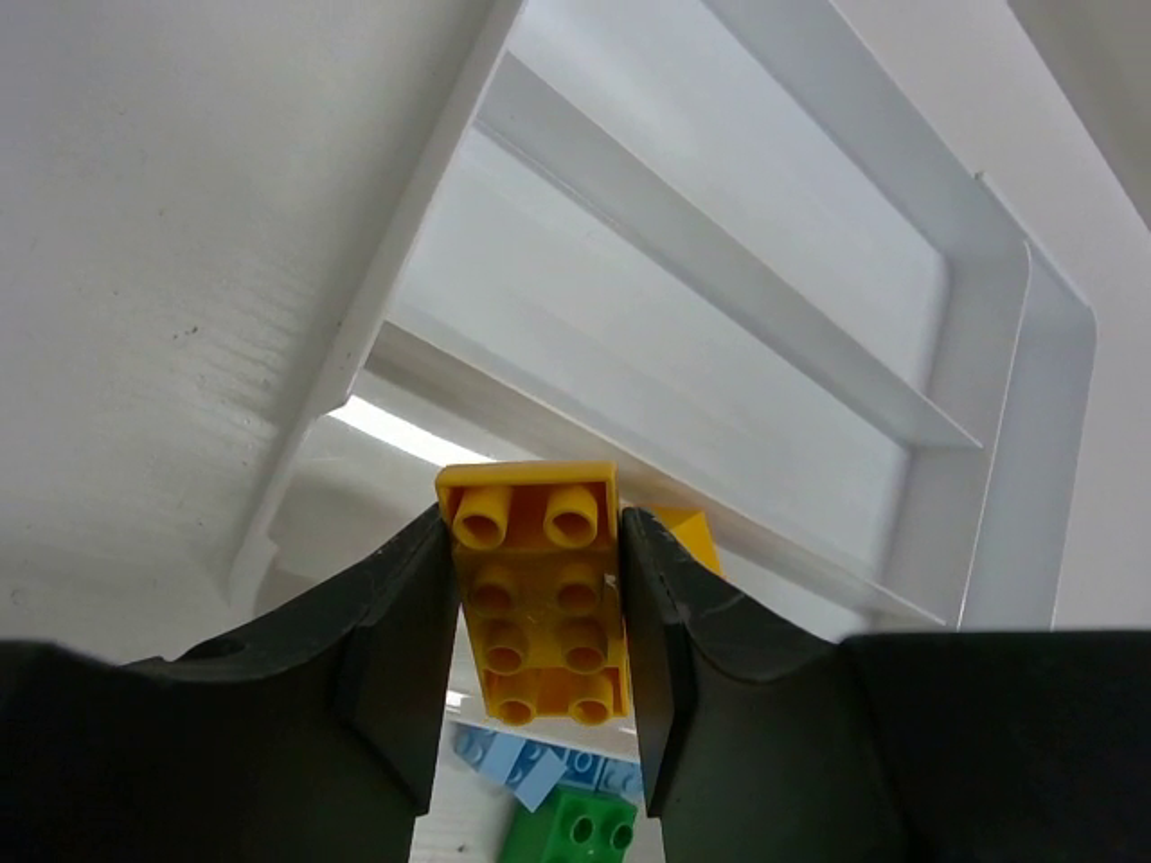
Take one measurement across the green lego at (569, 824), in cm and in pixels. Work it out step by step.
Actual span: about 3.6 cm
Opposite edges: (513, 824), (632, 824)
Span in pixels = 632 - 513 = 119 px
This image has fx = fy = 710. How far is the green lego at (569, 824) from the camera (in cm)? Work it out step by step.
Distance from the camera = focal length * actual span / span in pixels = 710 * 3.6 / 119 = 21.5 cm
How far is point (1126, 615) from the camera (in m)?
0.494
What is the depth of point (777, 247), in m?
0.280
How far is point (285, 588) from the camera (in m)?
0.176
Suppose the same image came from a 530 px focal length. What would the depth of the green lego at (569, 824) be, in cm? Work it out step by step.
Distance from the camera = focal length * actual span / span in pixels = 530 * 3.6 / 119 = 16.0 cm
